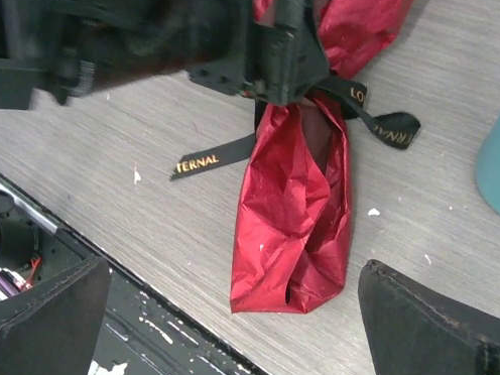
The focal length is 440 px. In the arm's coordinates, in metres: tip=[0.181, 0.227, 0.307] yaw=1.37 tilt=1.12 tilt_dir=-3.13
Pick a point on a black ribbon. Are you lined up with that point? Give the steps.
Black ribbon: at (393, 127)
Going straight down, the gripper lands at: (353, 291)
Gap right in the picture ≈ 0.049 m
Gap up in the picture ≈ 0.148 m
Picture right, in the arm's axes = (cos(yaw), sin(yaw)) = (cos(1.37), sin(1.37)) = (0.199, 0.980)
Picture up, in the arm's axes = (-sin(yaw), cos(yaw)) = (-0.980, 0.199)
Move = gap right × picture right + gap up × picture up = 0.049 × (0.199, 0.980) + 0.148 × (-0.980, 0.199) = (-0.135, 0.077) m
Goal = tip + move = (0.181, 0.227) + (-0.135, 0.077) = (0.046, 0.304) m
Length of the move = √((-0.135)² + 0.077²) = 0.155 m
Lined up (within 0.02 m)? 0.155 ≥ 0.02, so no
